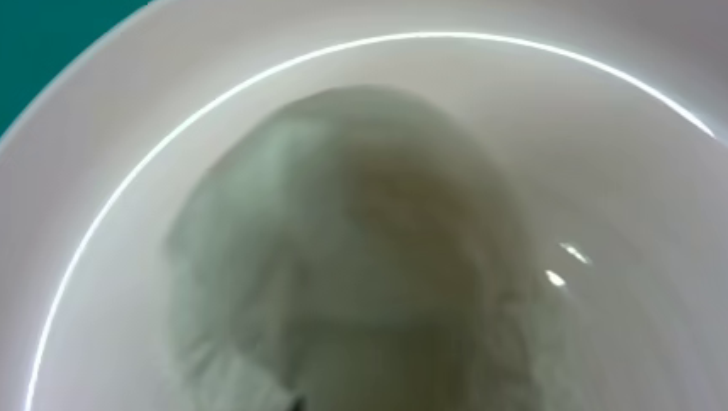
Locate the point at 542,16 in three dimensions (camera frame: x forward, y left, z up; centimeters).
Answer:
(10.2, -3.3, 3.5)

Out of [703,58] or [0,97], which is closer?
[703,58]

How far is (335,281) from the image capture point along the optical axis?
0.346 ft

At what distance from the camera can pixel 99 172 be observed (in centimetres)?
11.1

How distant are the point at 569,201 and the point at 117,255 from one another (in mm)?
89

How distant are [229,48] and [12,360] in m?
0.075

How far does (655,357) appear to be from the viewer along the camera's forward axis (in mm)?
98

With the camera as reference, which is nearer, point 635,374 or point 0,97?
point 635,374

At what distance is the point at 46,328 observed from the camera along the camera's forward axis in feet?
0.361

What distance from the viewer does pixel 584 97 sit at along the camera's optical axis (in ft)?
0.338

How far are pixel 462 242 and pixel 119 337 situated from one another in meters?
0.070

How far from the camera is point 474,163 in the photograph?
10.6cm

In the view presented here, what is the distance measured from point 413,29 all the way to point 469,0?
1.2 cm

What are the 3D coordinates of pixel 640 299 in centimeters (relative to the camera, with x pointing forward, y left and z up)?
(10.0, -5.0, -1.7)

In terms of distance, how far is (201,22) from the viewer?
0.103 metres

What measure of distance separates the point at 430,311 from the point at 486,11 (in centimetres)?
5.7

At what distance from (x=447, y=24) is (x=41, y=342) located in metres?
0.102

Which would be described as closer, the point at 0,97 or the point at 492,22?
the point at 492,22

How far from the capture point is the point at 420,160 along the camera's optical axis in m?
0.108

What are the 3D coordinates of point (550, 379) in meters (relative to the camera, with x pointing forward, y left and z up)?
(0.099, -0.034, -0.031)

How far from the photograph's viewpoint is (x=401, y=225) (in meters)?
0.106
